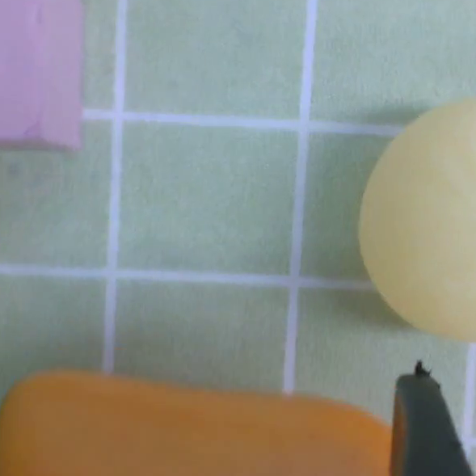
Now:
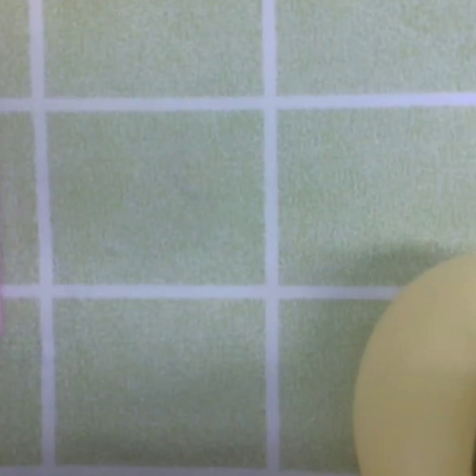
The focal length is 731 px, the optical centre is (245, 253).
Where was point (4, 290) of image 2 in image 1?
[83, 111]
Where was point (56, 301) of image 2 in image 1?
[126, 124]
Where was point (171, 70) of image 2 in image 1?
out of view
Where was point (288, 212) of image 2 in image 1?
[322, 59]
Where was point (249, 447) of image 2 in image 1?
[279, 252]
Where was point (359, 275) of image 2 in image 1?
[376, 113]
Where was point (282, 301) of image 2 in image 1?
[311, 134]
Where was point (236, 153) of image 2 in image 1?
[282, 6]
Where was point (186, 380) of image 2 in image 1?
[230, 195]
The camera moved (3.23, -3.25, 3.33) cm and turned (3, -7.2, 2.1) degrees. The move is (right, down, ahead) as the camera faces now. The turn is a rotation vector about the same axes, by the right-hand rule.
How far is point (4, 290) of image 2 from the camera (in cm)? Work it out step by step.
In image 1: (83, 111)
Lens distortion: small
Corrected for the turn = (83, 111) rotated by (-3, 7.2, -2.1) degrees = (174, 157)
Parallax in x = 174 - 4 = 170 px
Pixels from centre = 174 - 245 = -71 px
Depth = (focal length * move right - pixels from centre * move ahead) / parallax = (731 * 3.23 - (-71) * 3.33) / 170 = (2361.13 - (-236.43)) / 170 = 2597.56 / 170 = 15.3 cm
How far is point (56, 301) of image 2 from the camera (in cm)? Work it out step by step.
In image 1: (126, 124)
Lens distortion: small
Corrected for the turn = (126, 124) rotated by (-3, 7.2, -2.1) degrees = (216, 167)
Parallax in x = 216 - 56 = 160 px
Pixels from centre = 216 - 245 = -29 px
Depth = (focal length * move right - pixels from centre * move ahead) / parallax = (731 * 3.23 - (-29) * 3.33) / 160 = (2361.13 - (-96.57)) / 160 = 2457.7 / 160 = 15.4 cm
